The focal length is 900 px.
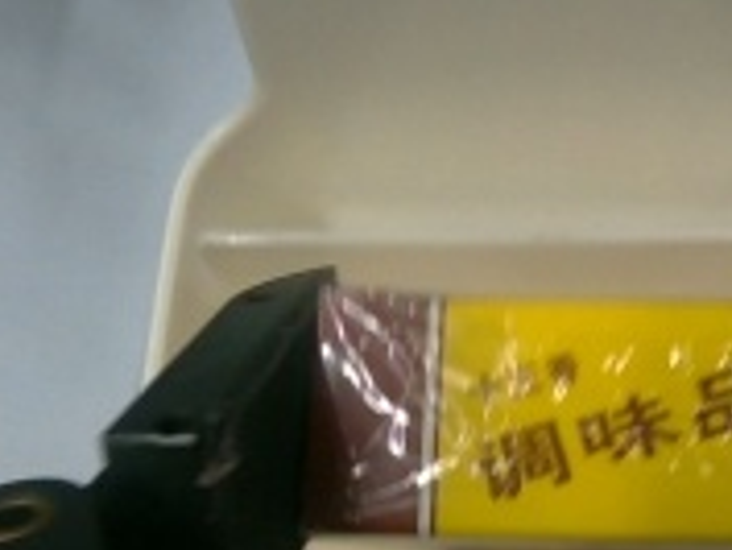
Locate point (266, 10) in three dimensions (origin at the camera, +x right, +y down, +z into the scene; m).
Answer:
(-0.016, -0.044, 0.156)

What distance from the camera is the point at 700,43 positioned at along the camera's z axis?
5.91 inches

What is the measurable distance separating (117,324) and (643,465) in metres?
0.183

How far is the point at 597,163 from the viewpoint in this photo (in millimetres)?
189

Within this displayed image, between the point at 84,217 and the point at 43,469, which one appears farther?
the point at 84,217

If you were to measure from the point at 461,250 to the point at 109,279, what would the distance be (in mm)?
89

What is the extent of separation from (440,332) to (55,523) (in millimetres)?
31

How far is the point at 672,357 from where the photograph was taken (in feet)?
0.231

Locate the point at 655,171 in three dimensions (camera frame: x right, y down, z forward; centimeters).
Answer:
(6.3, -2.3, 18.8)

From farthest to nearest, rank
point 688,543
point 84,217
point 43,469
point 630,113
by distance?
point 84,217
point 43,469
point 630,113
point 688,543

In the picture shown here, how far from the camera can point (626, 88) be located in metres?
0.164

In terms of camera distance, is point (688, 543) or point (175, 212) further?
point (175, 212)

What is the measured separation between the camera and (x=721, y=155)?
0.586ft

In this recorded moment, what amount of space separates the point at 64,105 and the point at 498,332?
210 mm

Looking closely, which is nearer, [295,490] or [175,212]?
[295,490]

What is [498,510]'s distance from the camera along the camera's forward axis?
2.74 inches

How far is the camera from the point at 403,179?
0.204m

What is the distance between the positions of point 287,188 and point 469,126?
4.5 cm

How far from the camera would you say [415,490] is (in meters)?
0.071

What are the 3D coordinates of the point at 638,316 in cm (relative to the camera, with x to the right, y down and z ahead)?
(2.3, 0.3, 7.2)

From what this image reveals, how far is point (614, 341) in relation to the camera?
71 millimetres

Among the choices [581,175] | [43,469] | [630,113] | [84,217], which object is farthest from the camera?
[84,217]
